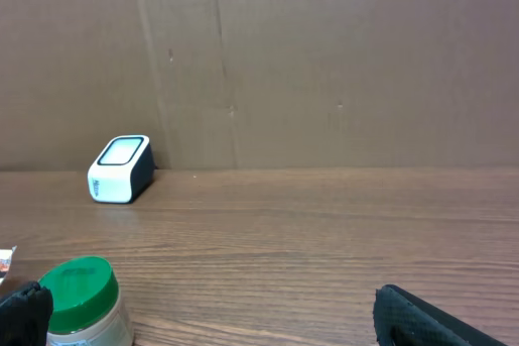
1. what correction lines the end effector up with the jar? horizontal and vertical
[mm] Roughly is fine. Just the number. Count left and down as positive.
+104, +124
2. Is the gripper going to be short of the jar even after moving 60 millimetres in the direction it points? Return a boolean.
true
